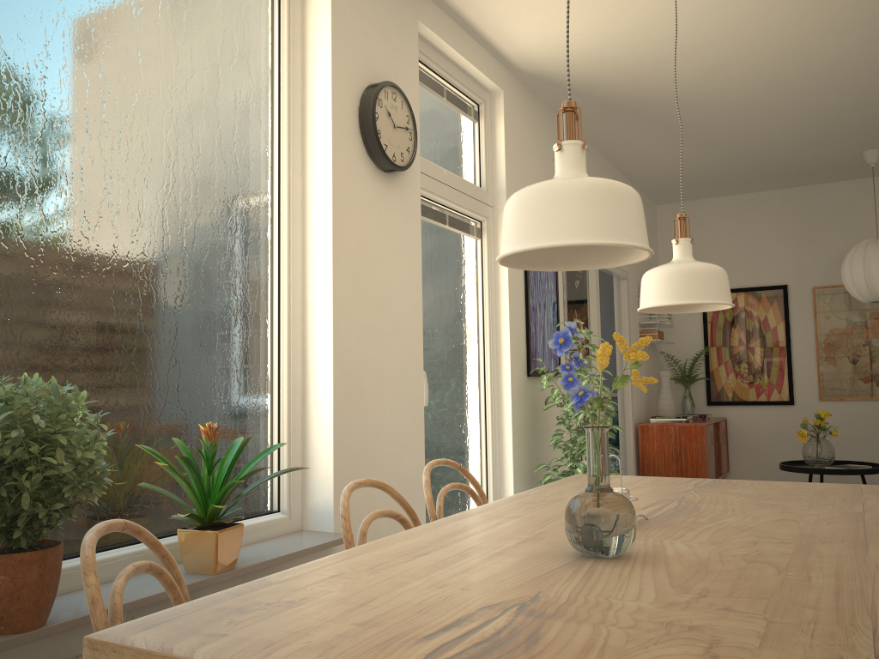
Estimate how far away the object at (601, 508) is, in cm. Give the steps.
Edges: (615, 332), (598, 556)
Actual size ≈ 37.6 cm
Size in the image = √((615 − 598)² + (556 − 332)²) = 225 px
Focal length ≈ 760 px
Depth = focal length × actual size ÷ size in the image = 760 × 37.6 ÷ 225 = 127.0 cm
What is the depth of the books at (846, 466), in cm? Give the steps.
Edges: (825, 467), (873, 466)
Actual size ≈ 38.1 cm
Size in the image = √((873 − 825)² + (467 − 466)²) = 48 px
Depth = focal length × actual size ÷ size in the image = 760 × 38.1 ÷ 48 = 603.2 cm
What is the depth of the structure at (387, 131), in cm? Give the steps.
Edges: (378, 82), (398, 171)
Actual size ≈ 37.9 cm
Size in the image = √((398 − 378)² + (171 − 82)²) = 91 px
Depth = focal length × actual size ÷ size in the image = 760 × 37.9 ÷ 91 = 316.5 cm
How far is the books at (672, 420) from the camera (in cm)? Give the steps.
Edges: (649, 420), (691, 420)
Actual size ≈ 35.6 cm
Size in the image = 691 − 649 = 42 px
Depth = focal length × actual size ÷ size in the image = 760 × 35.6 ÷ 42 = 644.2 cm
